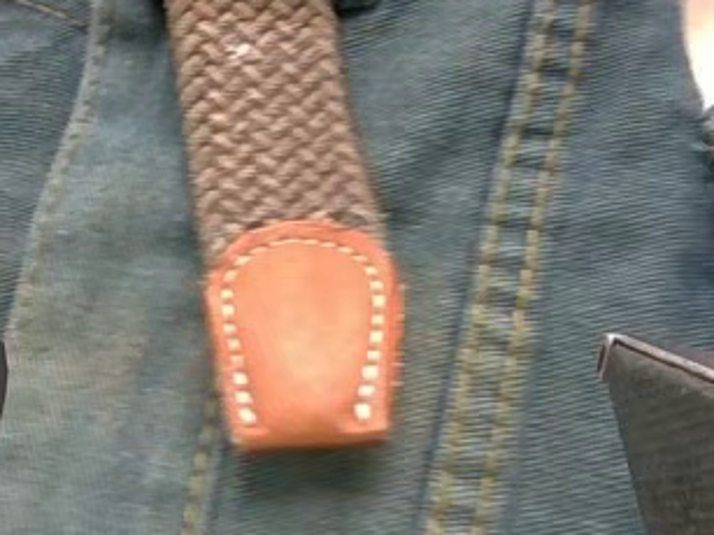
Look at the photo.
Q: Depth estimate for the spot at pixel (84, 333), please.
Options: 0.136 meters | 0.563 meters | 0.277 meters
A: 0.136 meters
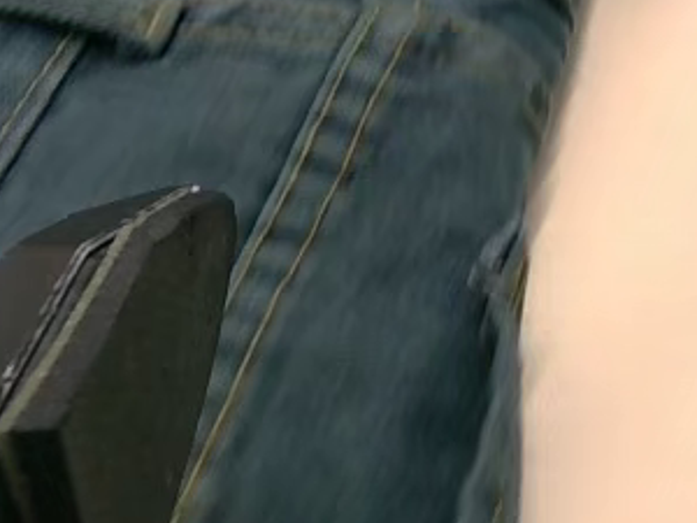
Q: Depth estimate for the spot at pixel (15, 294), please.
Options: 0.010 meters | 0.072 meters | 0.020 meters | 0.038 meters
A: 0.072 meters
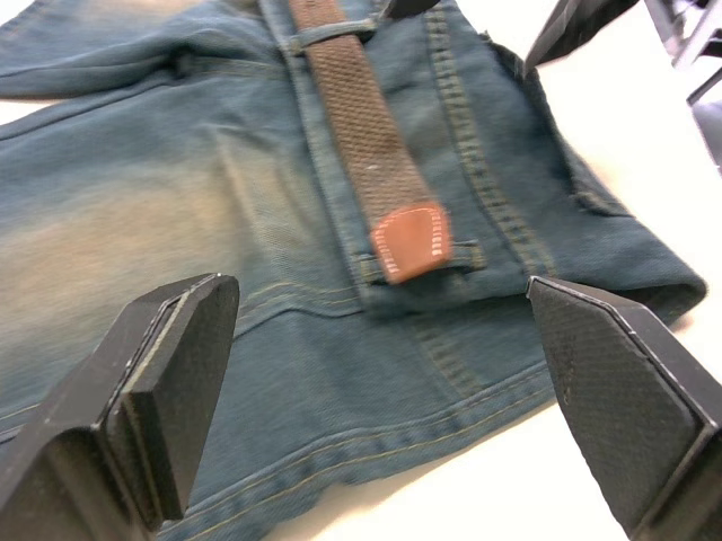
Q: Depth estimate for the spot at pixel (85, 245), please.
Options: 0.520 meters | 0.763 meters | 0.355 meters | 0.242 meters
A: 0.242 meters
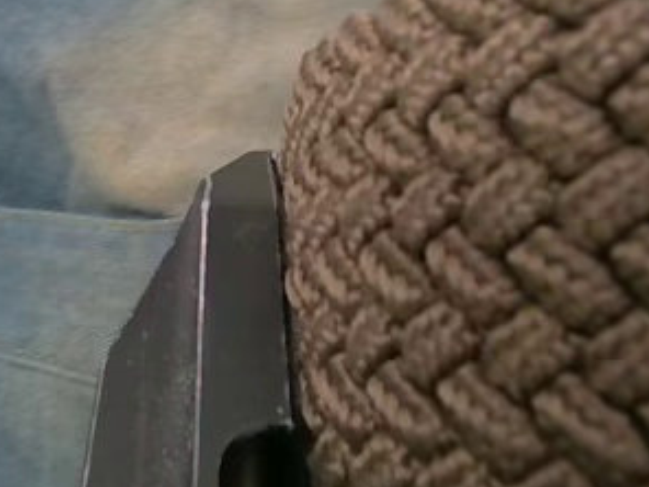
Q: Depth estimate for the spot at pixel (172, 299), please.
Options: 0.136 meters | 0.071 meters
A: 0.071 meters
